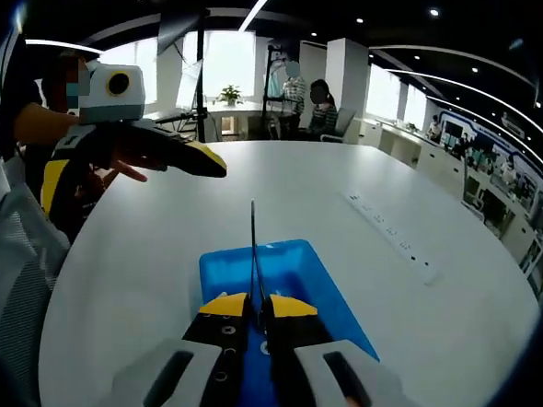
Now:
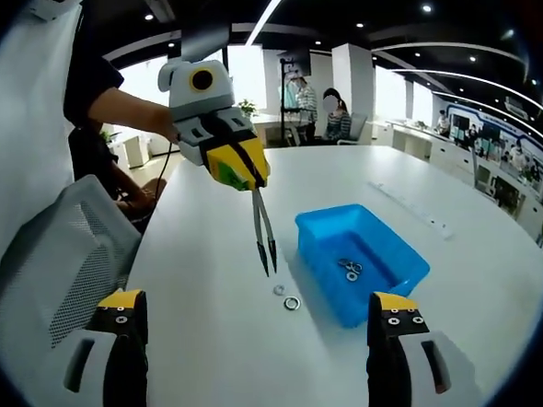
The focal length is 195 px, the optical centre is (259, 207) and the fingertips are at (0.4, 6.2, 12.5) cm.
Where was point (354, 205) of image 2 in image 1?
[297, 242]
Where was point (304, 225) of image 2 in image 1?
[207, 269]
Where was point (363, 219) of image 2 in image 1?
[306, 261]
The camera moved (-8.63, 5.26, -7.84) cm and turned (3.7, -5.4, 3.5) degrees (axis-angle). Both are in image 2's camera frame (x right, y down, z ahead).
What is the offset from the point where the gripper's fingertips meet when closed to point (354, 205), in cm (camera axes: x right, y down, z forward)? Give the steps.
Same point in image 1: (297, 242)
Lens distortion: small
With the camera's turn undone = (297, 242) rotated by (-3.7, 5.4, -3.5) degrees = (320, 253)
Shift in y = 253 - 205 = 48 px
Pixels from centre = 253 - 207 = 46 px
Depth = (focal length · move down - pixels from centre · move ahead) / shift = (195 · 5.26 - 46 · (-7.84)) / 48 = (1025.7 - (-360.64)) / 48 = 1386.34 / 48 = 28.9 cm
Right of the camera ≈ 15.3 cm
Down from the camera ≈ -0.3 cm
Offset = (right, down, depth) - fingertips = (15.3, -0.3, 28.9) - (0.4, 6.2, 12.5) = (14.9, -6.5, 16.4) cm
Between the fingers? no
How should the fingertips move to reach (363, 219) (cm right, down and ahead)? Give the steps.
Same point in image 1: (306, 261)
Lens distortion: large, but it mostly cancels out here
With the camera's turn undone = (306, 261) rotated by (-3.7, 5.4, -3.5) degrees = (331, 273)
Shift in y = 273 - 219 = 54 px
Pixels from centre = 273 - 207 = 66 px
Depth = (focal length · move down - pixels from centre · move ahead) / shift = (195 · 5.26 - 66 · (-7.84)) / 54 = (1025.7 - (-517.44)) / 54 = 1543.14 / 54 = 28.6 cm
Right of the camera ≈ 16.8 cm
Down from the camera ≈ 2.0 cm
Offset = (right, down, depth) - fingertips = (16.8, 2.0, 28.6) - (0.4, 6.2, 12.5) = (16.4, -4.2, 16.1) cm
Between the fingers? no
